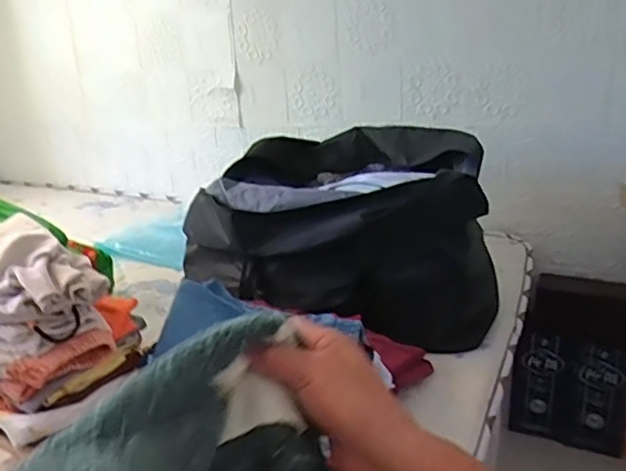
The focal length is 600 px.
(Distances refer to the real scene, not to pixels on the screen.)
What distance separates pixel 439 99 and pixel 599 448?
0.983 metres

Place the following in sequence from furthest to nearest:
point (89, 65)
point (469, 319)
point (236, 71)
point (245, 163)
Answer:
point (89, 65) > point (236, 71) > point (245, 163) > point (469, 319)

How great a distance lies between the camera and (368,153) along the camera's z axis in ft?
4.626

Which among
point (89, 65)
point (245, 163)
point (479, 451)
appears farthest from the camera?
point (89, 65)

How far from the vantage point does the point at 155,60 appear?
6.205 feet

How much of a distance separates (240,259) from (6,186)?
150.8 cm

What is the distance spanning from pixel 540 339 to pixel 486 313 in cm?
54.8

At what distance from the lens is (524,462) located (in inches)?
62.93

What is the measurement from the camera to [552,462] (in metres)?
1.569

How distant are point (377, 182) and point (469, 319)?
0.936 feet

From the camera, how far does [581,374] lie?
148.2cm

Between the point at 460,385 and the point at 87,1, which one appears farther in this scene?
the point at 87,1

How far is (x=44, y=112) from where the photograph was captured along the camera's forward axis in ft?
6.995

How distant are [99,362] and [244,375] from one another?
0.368 metres

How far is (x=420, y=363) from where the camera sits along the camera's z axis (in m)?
0.926

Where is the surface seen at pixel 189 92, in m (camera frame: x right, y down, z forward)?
(-0.387, -0.446, 1.864)

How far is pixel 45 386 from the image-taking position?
0.638m

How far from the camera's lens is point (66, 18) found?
1.953 meters

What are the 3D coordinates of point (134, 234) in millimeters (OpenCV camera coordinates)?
(-460, -4, 1535)

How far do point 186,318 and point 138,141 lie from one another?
1425 millimetres

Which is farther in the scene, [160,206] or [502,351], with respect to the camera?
[160,206]

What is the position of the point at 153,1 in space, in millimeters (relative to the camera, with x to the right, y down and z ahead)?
(-489, -716, 1825)

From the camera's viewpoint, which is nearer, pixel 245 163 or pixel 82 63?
pixel 245 163
